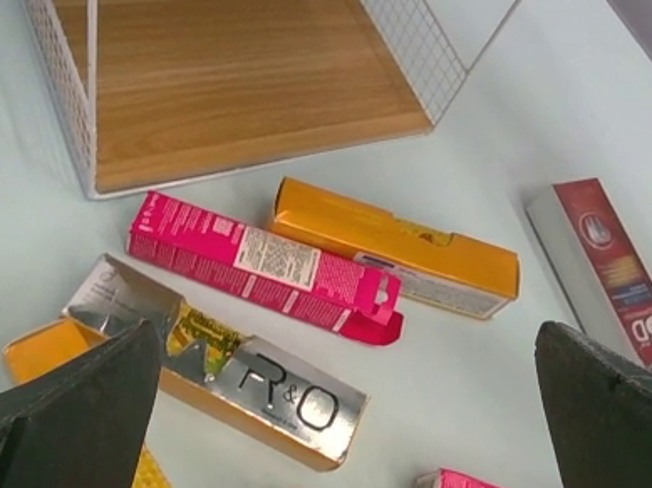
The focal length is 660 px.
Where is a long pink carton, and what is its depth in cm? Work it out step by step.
Pixel: (326, 290)
Edge pixels: (132, 223), (401, 317)
Apparent span = √((401 - 132)² + (317 - 223)²) = 285 px
Physical span ≈ 19.6 cm
Distance from the camera = focal length · physical span / apparent span = 660 · 19.6 / 285 = 45.4 cm
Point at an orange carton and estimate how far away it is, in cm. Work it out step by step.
Pixel: (456, 274)
Edge pixels: (274, 212), (517, 293)
Apparent span = √((517 - 274)² + (293 - 212)²) = 256 px
Physical span ≈ 18.6 cm
Distance from the camera = focal length · physical span / apparent span = 660 · 18.6 / 256 = 48.0 cm
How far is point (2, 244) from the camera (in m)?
0.42
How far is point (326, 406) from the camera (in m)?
0.40
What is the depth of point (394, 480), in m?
0.43
